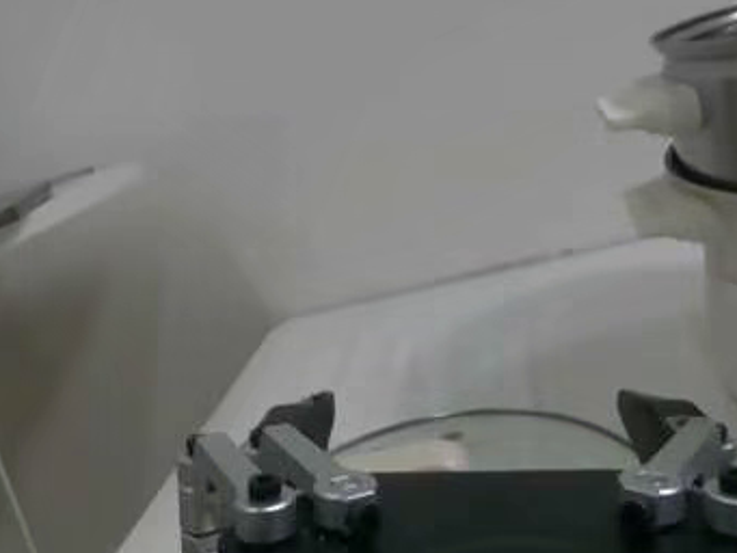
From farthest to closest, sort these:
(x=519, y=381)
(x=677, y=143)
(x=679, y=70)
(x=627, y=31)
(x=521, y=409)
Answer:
(x=627, y=31), (x=519, y=381), (x=521, y=409), (x=677, y=143), (x=679, y=70)

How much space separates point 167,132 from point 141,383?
302 millimetres

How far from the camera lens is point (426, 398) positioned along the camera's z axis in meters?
0.538

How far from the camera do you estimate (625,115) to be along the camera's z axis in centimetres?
34.9

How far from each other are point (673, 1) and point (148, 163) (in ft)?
1.820

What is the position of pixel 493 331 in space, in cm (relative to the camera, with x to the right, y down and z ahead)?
(11.0, 4.7, 61.1)

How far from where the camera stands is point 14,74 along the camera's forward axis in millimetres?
765

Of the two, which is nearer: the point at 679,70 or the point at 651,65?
the point at 679,70

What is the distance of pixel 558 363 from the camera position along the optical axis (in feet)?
1.722

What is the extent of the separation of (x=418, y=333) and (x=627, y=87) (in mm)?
335

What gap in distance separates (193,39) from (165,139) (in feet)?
0.355

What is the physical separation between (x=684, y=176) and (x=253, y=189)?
49.6cm

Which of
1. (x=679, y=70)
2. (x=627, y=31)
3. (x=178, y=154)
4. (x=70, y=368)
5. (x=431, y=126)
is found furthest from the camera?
(x=70, y=368)

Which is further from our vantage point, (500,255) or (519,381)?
(500,255)

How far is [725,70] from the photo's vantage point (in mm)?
300

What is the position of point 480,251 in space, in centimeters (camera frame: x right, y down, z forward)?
(12.0, -2.7, 74.6)

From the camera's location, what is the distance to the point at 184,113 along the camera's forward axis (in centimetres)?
74.8

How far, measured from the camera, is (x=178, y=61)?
2.396 ft

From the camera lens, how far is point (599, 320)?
1.880 feet

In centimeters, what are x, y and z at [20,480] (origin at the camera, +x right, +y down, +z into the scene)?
(-43.2, 25.4, 94.7)

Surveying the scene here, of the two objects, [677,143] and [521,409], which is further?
[521,409]

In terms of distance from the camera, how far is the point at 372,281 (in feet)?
2.554

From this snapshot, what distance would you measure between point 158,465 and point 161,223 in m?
0.309
